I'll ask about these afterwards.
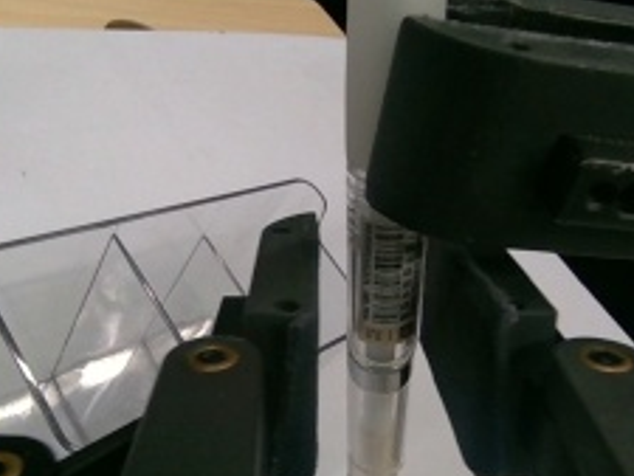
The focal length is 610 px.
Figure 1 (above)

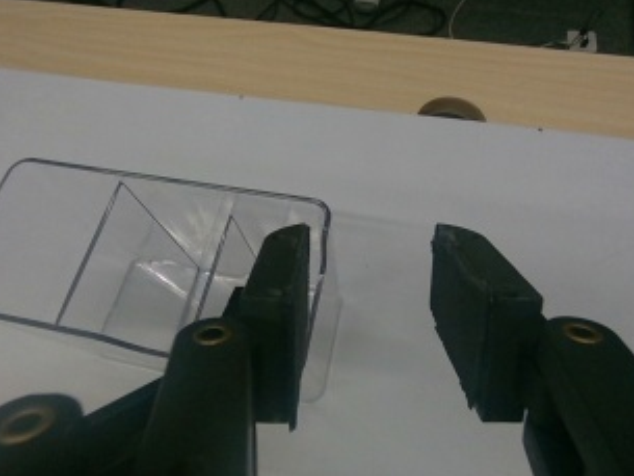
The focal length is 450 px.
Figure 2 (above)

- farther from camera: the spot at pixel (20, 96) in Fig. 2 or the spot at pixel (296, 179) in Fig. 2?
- The spot at pixel (20, 96) in Fig. 2.
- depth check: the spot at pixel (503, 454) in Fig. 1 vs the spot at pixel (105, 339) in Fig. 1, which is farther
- The spot at pixel (105, 339) in Fig. 1.
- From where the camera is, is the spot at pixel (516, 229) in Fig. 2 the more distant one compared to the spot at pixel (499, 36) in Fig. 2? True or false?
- False.
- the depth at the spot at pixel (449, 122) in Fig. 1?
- 67 mm.
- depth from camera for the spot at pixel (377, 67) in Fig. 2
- 344 mm.
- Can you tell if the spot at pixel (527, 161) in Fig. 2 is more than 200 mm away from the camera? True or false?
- True.
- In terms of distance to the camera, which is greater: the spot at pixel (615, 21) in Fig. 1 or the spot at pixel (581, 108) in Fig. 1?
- The spot at pixel (615, 21) in Fig. 1.
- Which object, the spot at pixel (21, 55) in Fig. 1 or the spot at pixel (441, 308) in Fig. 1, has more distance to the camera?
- The spot at pixel (21, 55) in Fig. 1.
